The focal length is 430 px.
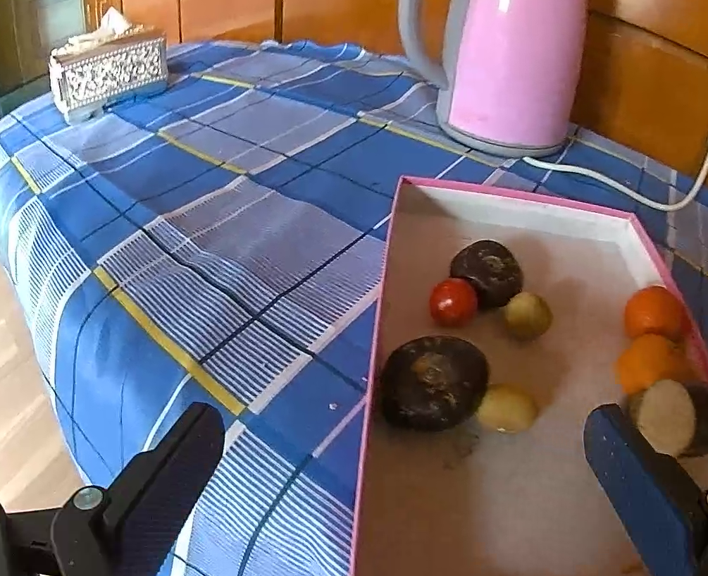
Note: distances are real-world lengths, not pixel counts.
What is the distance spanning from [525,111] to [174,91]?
18.92 inches

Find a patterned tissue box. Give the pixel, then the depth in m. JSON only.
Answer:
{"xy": [110, 72], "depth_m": 0.472}

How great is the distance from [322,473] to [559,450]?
112mm

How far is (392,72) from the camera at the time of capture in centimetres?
57.4

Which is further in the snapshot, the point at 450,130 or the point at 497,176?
the point at 450,130

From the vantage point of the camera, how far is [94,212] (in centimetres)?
31.8

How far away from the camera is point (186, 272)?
0.872 ft

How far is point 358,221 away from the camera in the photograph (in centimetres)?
31.4

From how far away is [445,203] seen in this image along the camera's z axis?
305 millimetres

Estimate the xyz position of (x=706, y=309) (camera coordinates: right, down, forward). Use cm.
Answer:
(27.5, 1.9, 25.7)

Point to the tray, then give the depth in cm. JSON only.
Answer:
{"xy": [512, 203], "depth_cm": 29.7}

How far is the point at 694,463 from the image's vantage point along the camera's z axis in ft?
0.541

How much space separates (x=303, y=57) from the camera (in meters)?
0.643

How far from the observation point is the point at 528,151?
0.390 meters

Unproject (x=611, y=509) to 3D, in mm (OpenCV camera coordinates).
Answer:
(116, 104, 155)

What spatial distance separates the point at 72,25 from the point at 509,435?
3.752 m

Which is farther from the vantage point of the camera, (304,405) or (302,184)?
(302,184)

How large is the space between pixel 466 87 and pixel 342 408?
1.067 feet

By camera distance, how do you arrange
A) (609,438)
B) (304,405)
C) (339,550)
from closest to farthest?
(609,438)
(339,550)
(304,405)
